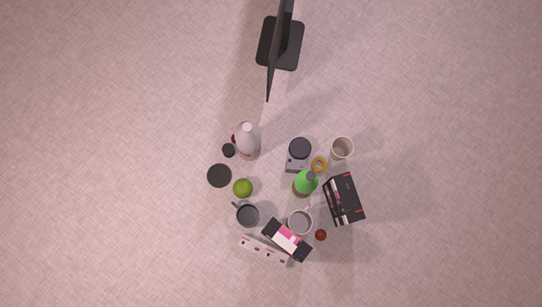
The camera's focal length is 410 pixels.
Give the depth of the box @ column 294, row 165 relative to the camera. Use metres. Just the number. 1.47
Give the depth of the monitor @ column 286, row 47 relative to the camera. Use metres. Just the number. 1.62
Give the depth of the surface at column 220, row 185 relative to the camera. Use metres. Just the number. 1.52
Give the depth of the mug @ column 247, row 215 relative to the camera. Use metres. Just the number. 1.50
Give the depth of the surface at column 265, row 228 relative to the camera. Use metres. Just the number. 1.28
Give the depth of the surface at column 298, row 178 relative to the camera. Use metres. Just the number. 1.33
